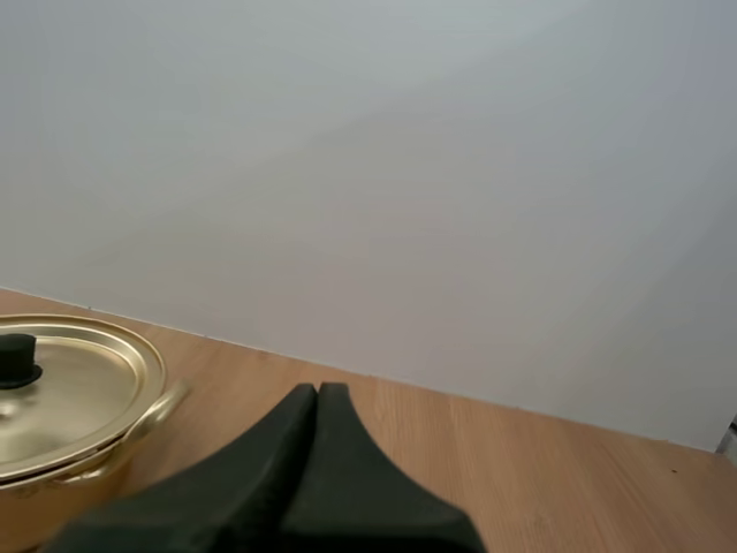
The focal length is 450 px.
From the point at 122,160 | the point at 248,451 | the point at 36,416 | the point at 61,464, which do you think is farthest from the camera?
the point at 122,160

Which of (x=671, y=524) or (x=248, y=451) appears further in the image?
(x=671, y=524)

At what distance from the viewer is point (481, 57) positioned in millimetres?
400

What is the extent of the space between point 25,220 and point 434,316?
1.487 ft

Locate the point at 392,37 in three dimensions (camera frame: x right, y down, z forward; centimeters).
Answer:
(1.9, -21.9, 39.9)

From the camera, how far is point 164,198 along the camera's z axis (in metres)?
0.46

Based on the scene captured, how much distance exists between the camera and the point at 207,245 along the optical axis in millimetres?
474

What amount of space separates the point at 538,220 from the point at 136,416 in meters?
0.38

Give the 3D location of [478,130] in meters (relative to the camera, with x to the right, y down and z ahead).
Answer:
(0.101, -0.142, 0.421)

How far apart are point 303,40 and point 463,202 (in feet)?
0.69

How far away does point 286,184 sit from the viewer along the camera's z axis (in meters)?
0.45

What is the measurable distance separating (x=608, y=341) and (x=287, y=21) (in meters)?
0.46

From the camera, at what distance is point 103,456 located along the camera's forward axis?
0.24 metres

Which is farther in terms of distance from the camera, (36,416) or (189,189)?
(189,189)

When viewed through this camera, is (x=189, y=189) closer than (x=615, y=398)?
Yes

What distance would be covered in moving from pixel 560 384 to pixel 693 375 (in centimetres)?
14.5

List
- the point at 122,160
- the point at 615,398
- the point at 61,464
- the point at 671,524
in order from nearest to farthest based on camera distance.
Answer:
1. the point at 61,464
2. the point at 671,524
3. the point at 122,160
4. the point at 615,398

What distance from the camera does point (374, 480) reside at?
0.217 feet

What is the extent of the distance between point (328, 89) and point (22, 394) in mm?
335

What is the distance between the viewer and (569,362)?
0.49 meters

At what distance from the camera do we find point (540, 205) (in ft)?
1.44

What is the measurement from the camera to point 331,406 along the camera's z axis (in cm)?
10.3

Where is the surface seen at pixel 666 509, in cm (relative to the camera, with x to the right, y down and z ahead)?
(26.8, 20.8, 40.1)
